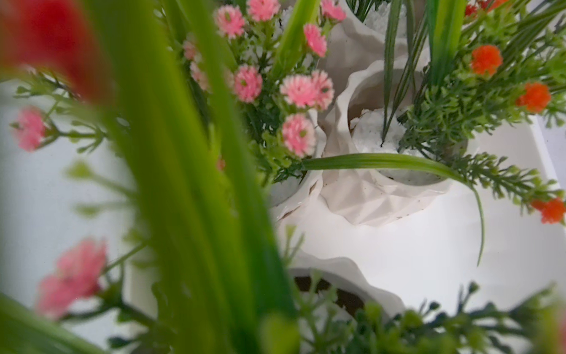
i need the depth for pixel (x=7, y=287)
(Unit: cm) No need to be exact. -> about 19 cm
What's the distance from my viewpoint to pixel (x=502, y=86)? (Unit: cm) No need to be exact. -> about 10 cm
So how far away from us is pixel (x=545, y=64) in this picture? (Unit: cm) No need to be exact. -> about 10 cm
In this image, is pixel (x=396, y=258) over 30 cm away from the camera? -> no
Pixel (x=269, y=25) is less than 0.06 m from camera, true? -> no
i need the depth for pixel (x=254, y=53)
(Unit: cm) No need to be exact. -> about 9 cm
